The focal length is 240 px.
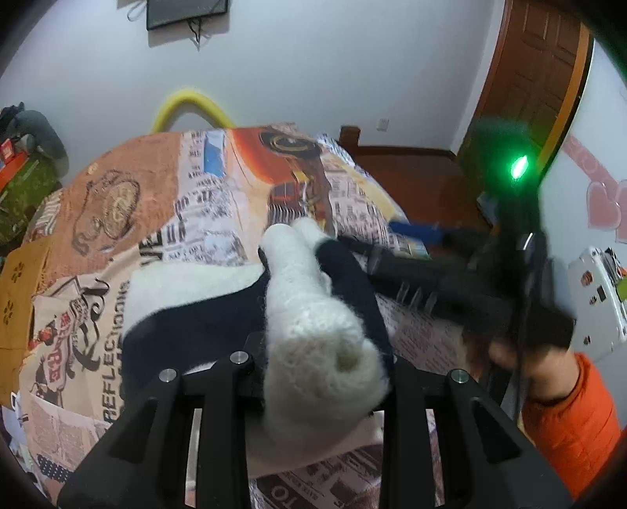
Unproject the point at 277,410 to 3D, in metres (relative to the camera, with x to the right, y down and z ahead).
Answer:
(-0.012, 0.052, 0.066)

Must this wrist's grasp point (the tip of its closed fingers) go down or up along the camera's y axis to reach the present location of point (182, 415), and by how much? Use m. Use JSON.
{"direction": "down", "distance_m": 0.017}

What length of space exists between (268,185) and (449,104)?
188.9cm

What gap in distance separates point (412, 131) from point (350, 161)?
1.402 metres

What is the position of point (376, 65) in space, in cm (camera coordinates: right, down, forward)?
(38.5, -114.6, 111.3)

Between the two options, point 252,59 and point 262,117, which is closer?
point 252,59

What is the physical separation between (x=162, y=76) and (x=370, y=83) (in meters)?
1.207

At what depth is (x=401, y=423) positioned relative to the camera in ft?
0.165

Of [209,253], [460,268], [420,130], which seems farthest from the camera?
[420,130]

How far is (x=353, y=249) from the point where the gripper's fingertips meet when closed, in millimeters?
58

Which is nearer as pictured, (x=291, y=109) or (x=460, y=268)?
(x=460, y=268)

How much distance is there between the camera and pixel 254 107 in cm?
113.4

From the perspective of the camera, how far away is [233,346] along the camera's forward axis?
166 millimetres

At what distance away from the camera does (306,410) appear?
0.064 meters

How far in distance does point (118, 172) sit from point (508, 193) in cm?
66.9

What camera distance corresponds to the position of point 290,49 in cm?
92.2

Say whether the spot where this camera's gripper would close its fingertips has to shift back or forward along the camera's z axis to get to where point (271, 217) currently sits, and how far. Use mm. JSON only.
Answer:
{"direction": "forward", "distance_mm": 201}

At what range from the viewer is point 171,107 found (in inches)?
36.39

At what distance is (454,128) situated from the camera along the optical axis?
1.674 m

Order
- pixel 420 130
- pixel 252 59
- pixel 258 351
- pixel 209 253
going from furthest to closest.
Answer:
pixel 420 130 > pixel 252 59 > pixel 209 253 > pixel 258 351

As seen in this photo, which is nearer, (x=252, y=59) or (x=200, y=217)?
(x=200, y=217)

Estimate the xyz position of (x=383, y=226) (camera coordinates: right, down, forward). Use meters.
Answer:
(0.102, -0.039, 0.342)

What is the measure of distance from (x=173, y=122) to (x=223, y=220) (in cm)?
113.1

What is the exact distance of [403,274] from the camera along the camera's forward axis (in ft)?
0.376

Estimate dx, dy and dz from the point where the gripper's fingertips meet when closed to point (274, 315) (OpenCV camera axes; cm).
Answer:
(-1.3, -1.4, -5.4)

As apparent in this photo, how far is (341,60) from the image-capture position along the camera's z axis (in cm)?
104.1

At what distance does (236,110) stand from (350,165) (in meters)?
0.934
